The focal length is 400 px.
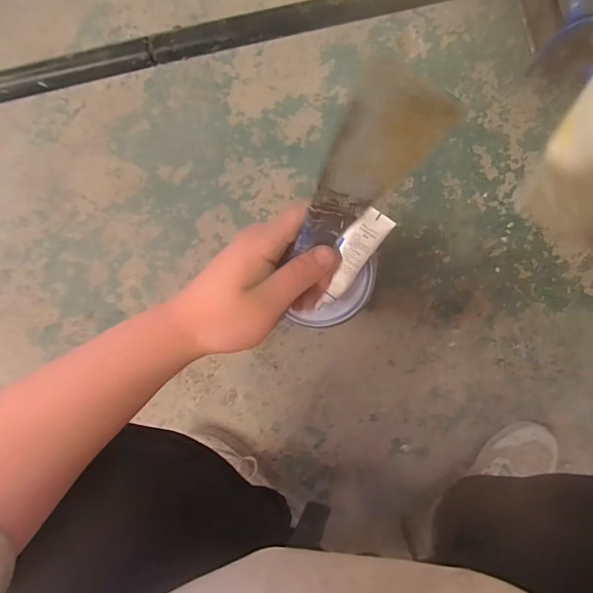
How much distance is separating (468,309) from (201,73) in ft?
2.048

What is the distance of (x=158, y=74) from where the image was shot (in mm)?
729

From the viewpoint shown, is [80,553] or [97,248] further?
[97,248]

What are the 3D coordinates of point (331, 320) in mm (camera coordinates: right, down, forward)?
(54, 31, 560)

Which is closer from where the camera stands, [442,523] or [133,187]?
[442,523]

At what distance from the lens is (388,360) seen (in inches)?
27.67

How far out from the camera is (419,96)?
0.213 metres

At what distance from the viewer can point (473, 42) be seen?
22.63 inches

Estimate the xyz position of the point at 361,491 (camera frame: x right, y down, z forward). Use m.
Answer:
(0.121, 0.332, 0.721)

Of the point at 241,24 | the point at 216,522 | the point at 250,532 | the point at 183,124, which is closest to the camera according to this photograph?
the point at 241,24

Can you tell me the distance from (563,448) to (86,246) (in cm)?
93.2

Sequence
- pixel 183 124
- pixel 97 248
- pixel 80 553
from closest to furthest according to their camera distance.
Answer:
pixel 80 553 < pixel 183 124 < pixel 97 248

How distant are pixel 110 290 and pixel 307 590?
26.79 inches

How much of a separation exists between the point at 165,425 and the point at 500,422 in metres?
0.605

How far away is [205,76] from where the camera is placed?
70.9cm

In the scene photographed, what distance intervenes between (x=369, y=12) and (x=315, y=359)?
21.33 inches

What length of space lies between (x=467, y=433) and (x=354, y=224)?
43.4cm

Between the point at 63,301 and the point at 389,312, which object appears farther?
the point at 63,301

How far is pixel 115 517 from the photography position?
14.75 inches

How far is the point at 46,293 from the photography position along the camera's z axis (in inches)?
33.34

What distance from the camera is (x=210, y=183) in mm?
728

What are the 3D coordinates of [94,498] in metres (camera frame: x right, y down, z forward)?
(-0.152, 0.155, 0.359)

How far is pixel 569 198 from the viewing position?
13.9cm
